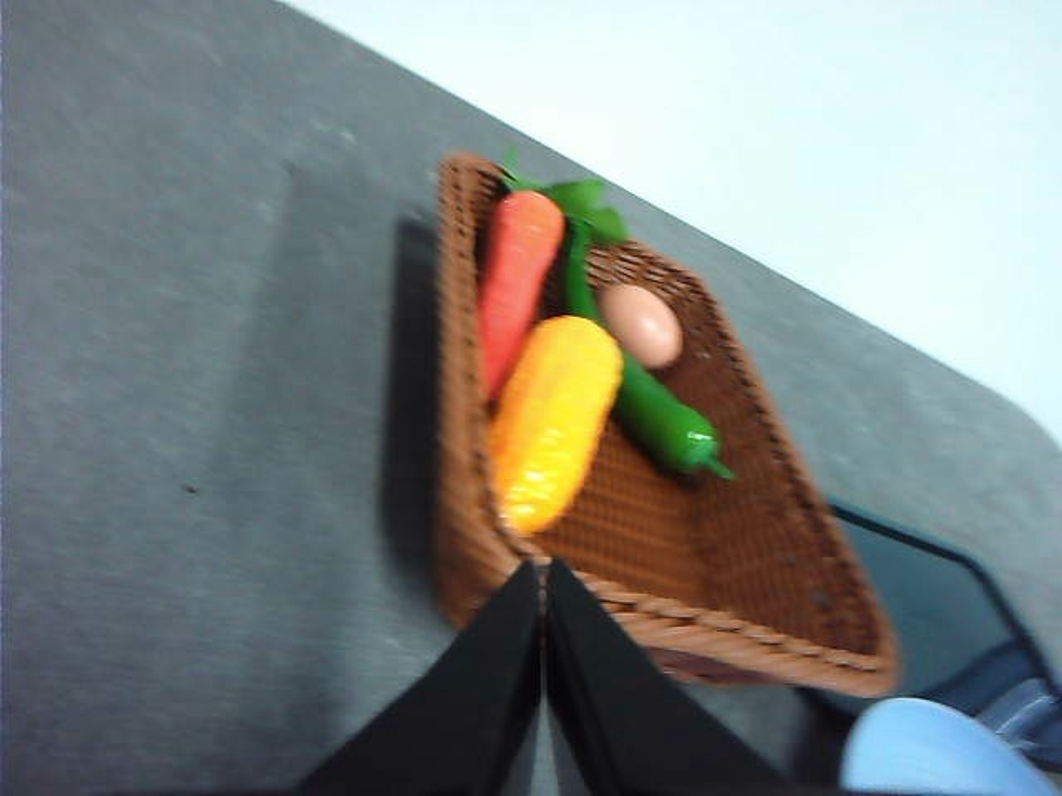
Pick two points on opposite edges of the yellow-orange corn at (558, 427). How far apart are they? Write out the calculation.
True size ≈ 4.3 cm
Edges: (500, 407), (597, 441)
Size in the image = √((597 - 500)² + (441 - 407)²) = 103 px
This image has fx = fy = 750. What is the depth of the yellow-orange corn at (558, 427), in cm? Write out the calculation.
Depth = focal length · true size / size in the image = 750 · 4.3 / 103 = 31.3 cm
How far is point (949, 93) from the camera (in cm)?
77.5
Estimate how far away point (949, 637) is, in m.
0.47
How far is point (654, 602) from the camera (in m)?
0.23
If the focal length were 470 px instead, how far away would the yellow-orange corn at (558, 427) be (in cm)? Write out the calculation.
Depth = focal length · true size / size in the image = 470 · 4.3 / 103 = 19.6 cm
